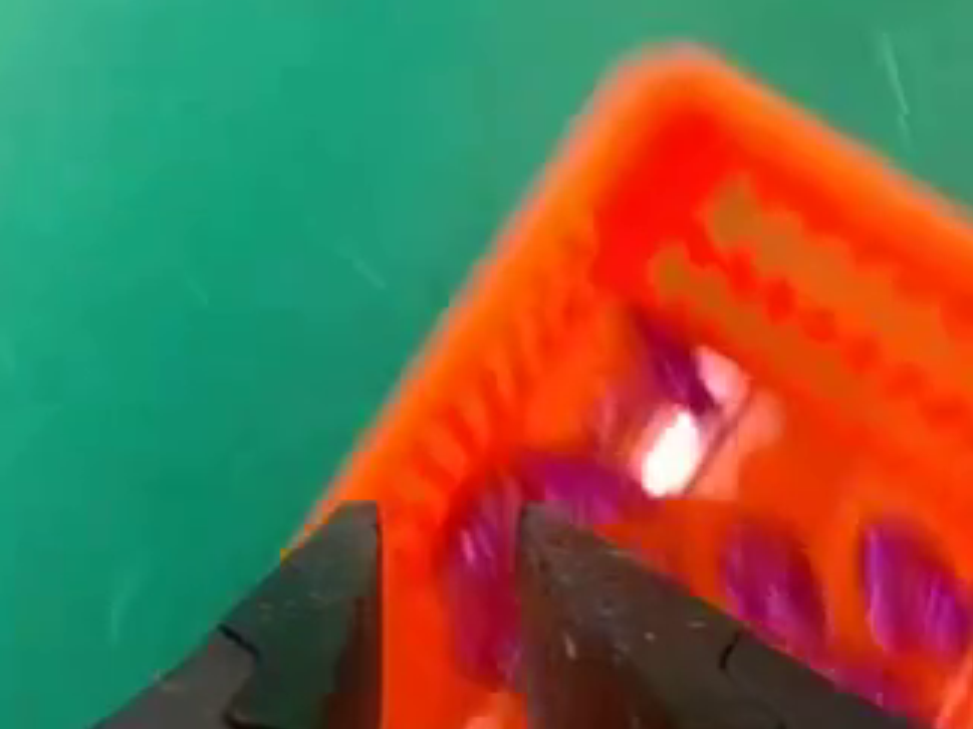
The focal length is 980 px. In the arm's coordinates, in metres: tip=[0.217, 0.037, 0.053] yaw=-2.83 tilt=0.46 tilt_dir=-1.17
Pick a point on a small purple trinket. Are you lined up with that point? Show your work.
Small purple trinket: pixel (926, 606)
Spot straight below the gripper: (437, 526)
Offset right in the image ≈ 0.080 m
Offset up in the image ≈ -0.013 m
Image right, in the arm's axes = (cos(yaw), sin(yaw)) = (cos(-2.83), sin(-2.83)) = (-0.952, -0.307)
Image up, in the arm's axes = (-sin(yaw), cos(yaw)) = (0.307, -0.952)
Move = offset right × image right + offset up × image up = 0.080 × (-0.952, -0.307) + (-0.013) × (0.307, -0.952) = (-0.080, -0.012) m
Target = tip + move = (0.217, 0.037) + (-0.080, -0.012) = (0.137, 0.025) m
Length of the move = √((-0.080)² + (-0.012)²) = 0.081 m
Lined up (within 0.02 m)? 0.081 ≥ 0.02, so no
